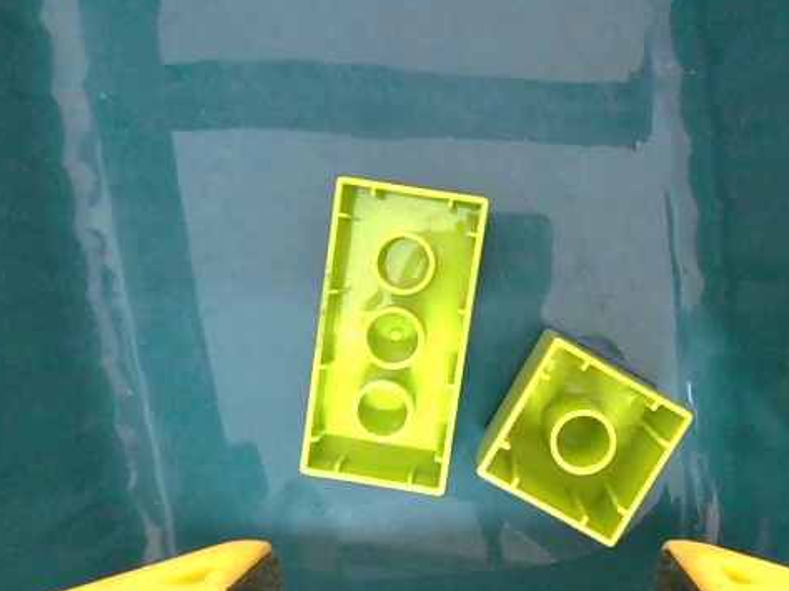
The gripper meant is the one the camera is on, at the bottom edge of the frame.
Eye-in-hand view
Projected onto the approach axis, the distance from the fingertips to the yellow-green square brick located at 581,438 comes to 1.7 inches.
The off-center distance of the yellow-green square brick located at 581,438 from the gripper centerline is 0.9 inches right.
